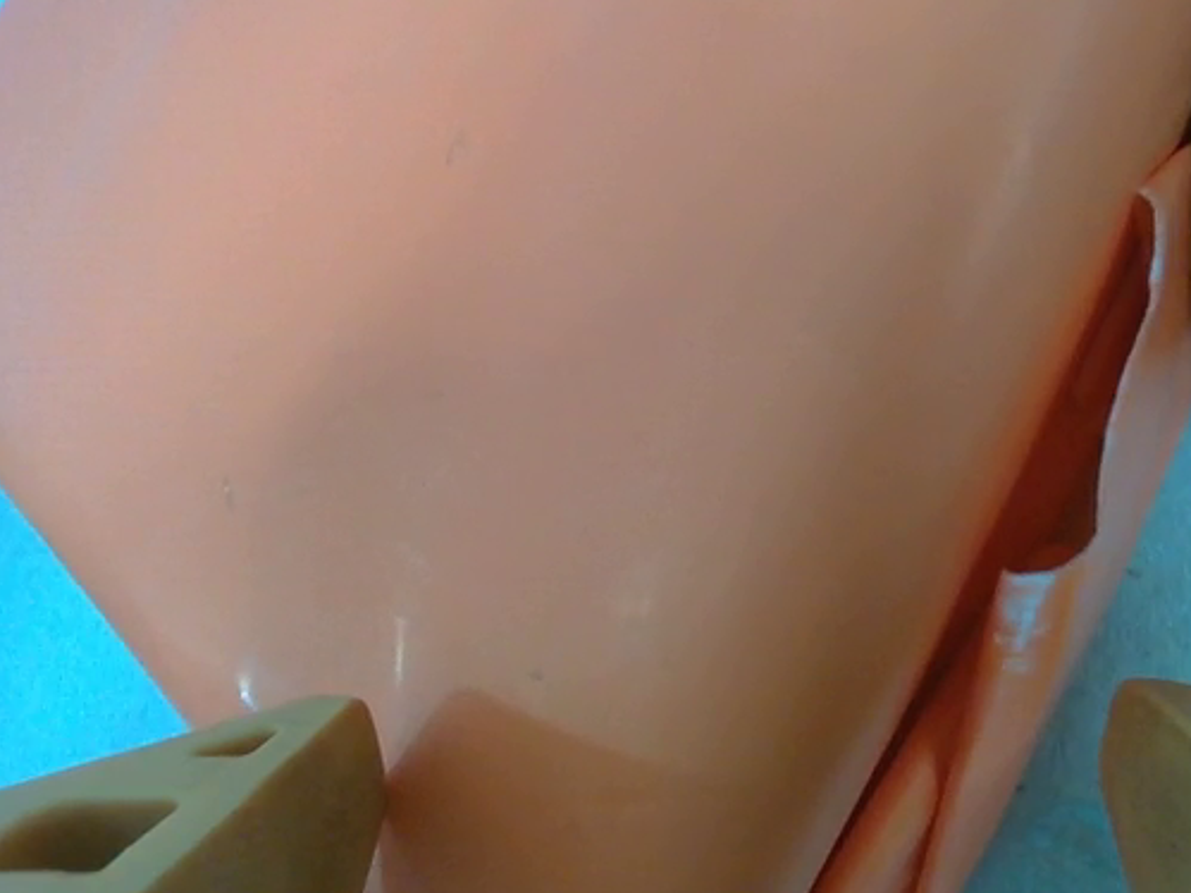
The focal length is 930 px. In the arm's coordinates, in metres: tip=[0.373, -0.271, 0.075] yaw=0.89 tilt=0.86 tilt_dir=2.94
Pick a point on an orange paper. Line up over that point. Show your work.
Orange paper: pixel (640, 251)
Going straight down, the gripper lands at: (733, 727)
Gap right in the image: about 0.000 m
Gap up in the image: about 0.044 m
Image right, in the arm's axes = (cos(yaw), sin(yaw)) = (cos(0.89), sin(0.89)) = (0.629, 0.777)
Image up, in the arm's axes = (-sin(yaw), cos(yaw)) = (-0.777, 0.629)
Move = gap right * image right + gap up * image up = 0.000 * (0.629, 0.777) + 0.044 * (-0.777, 0.629) = (-0.034, 0.028) m
Target = tip + move = (0.373, -0.271) + (-0.034, 0.028) = (0.339, -0.243) m
Distance to move = sqrt((-0.034)^2 + 0.028^2) = 0.044 m
Lined up already (within 0.02 m)? 0.044 >= 0.02, so no
